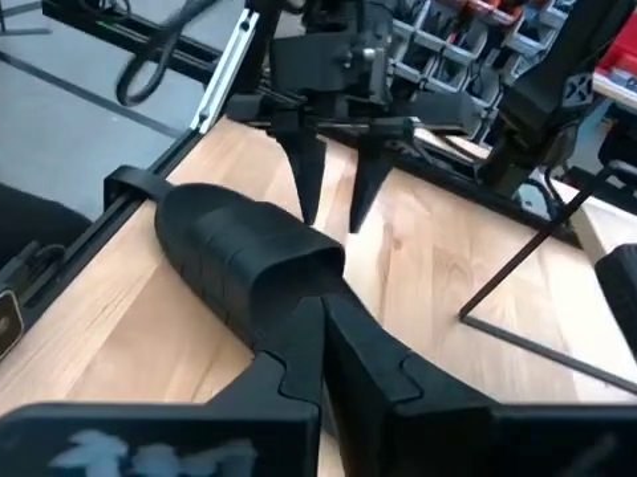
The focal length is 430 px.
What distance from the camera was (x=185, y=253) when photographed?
0.991 feet

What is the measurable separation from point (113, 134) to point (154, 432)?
76.04 inches

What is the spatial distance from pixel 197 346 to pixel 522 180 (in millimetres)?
455

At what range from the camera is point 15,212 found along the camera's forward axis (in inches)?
20.45

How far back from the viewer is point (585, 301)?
1.618ft

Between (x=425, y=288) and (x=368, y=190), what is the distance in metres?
0.138

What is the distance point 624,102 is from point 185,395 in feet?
6.861

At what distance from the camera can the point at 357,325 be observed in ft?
0.282

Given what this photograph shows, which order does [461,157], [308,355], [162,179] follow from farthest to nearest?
1. [461,157]
2. [162,179]
3. [308,355]

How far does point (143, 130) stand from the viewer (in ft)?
5.922

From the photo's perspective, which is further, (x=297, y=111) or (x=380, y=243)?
(x=380, y=243)

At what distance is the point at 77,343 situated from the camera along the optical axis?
25.3cm

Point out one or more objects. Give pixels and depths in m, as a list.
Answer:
- loose slide (243, 245): 0.280 m

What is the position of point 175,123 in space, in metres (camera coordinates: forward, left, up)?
(1.913, 0.657, 0.527)

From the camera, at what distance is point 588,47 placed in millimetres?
459

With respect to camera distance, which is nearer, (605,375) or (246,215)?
(246,215)

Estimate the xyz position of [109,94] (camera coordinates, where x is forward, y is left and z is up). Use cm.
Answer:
(190.1, 97.2, 67.0)

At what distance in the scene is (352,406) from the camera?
76 mm
